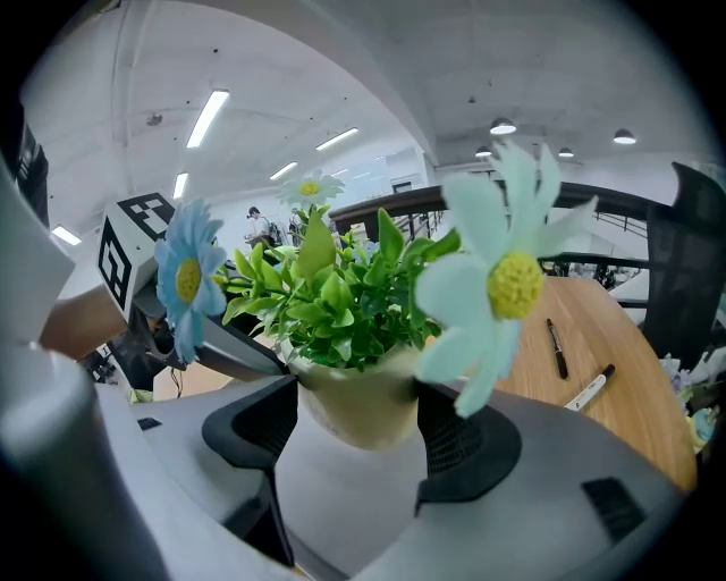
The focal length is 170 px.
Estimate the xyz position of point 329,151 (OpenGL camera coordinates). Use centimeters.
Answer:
(-92.6, 436.9, -440.9)

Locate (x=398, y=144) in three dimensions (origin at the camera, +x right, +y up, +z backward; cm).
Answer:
(106.4, 402.3, -376.9)

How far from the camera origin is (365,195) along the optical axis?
15.479 feet

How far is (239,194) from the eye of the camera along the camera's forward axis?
15.395 ft

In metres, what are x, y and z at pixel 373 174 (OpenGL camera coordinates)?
(0.413, 3.444, -4.416)

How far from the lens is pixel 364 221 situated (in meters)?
0.65

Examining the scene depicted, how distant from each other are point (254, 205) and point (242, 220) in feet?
2.38

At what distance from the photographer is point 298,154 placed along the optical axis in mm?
4644

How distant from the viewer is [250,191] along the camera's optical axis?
4.94 metres

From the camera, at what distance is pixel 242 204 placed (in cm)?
486.0

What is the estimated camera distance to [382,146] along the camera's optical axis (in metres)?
3.94

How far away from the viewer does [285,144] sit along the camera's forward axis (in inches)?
157.05

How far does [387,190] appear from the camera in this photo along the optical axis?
4.47 m
